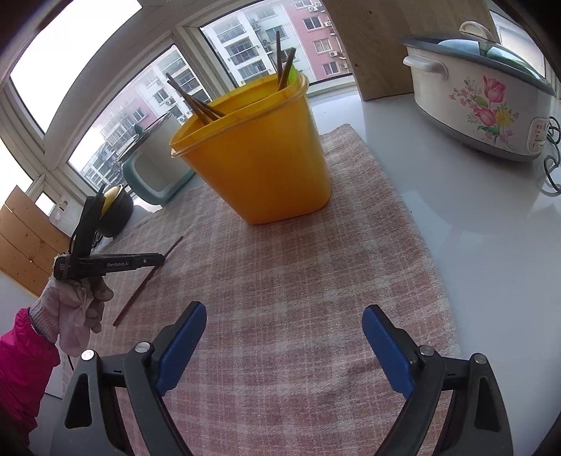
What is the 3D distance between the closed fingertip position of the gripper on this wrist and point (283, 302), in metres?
0.074

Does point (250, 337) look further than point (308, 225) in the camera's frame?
No

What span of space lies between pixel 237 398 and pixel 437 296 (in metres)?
0.199

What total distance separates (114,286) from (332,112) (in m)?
0.588

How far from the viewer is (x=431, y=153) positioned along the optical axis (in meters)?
0.223

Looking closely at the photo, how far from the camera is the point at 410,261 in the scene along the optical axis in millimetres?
169

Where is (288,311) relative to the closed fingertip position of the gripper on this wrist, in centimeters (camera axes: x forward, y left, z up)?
(6.4, -0.4, -2.6)

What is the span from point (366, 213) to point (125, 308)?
40.7cm

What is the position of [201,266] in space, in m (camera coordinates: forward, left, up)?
(0.271, 0.107, -0.029)

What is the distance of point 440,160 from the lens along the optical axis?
0.693 ft

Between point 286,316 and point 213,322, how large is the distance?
0.085 m

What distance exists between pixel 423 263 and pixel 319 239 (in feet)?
0.352

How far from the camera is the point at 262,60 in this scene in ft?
1.287

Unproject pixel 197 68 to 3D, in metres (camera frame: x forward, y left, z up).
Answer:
(0.350, 0.199, 0.412)

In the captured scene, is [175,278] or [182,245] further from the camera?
[182,245]

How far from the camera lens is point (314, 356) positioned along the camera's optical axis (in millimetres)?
161

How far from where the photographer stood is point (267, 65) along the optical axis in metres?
0.405

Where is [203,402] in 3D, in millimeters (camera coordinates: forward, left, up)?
(168, 82, -164)

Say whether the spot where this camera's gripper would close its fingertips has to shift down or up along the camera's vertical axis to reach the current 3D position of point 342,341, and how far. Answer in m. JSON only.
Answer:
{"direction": "down", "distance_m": 0.043}

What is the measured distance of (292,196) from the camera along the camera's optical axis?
0.218 m

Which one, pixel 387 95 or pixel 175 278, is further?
pixel 387 95

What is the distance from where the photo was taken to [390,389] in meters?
0.121

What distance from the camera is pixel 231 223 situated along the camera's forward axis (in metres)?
0.292

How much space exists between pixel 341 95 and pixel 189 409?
0.639 meters

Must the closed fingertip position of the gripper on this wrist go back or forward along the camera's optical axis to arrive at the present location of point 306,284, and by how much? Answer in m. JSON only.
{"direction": "forward", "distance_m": 0.072}

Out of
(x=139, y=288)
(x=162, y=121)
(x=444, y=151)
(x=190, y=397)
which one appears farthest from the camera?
(x=162, y=121)

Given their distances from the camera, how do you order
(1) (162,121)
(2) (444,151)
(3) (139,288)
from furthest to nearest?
(1) (162,121)
(3) (139,288)
(2) (444,151)
